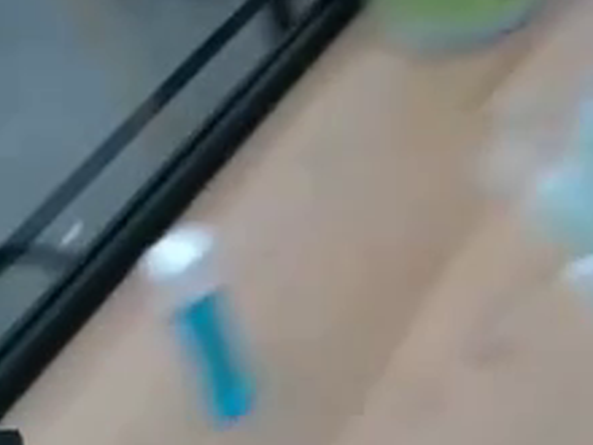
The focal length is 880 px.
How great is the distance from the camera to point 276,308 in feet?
1.43

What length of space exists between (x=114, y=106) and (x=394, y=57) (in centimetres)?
177.1

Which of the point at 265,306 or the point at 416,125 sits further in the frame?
the point at 416,125

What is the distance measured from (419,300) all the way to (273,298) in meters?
0.07

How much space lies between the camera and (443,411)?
0.37 m

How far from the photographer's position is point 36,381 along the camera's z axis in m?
0.43

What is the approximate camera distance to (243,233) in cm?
48.1

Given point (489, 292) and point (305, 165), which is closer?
point (489, 292)

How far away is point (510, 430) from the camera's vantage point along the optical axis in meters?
0.36

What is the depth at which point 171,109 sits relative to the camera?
2.18m

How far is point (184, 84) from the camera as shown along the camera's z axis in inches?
88.88

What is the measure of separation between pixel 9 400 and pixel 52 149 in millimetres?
1833

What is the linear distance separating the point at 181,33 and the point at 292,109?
1.97m

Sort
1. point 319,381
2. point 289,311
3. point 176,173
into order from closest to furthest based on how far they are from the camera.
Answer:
1. point 319,381
2. point 289,311
3. point 176,173

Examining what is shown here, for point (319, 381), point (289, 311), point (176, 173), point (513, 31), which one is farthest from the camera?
point (513, 31)

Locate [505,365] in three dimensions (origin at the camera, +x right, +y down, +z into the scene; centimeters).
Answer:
(9.0, 6.3, 38.1)

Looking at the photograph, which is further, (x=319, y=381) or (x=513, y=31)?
(x=513, y=31)

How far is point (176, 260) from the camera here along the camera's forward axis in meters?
0.34

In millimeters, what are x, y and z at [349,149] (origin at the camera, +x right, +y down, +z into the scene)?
(29, -41, 513)

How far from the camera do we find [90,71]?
2.41m

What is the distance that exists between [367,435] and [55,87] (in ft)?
7.17

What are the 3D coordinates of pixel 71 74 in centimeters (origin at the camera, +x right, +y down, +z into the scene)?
(-62.6, -40.6, 242.1)

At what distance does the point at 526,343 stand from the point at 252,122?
0.23 metres
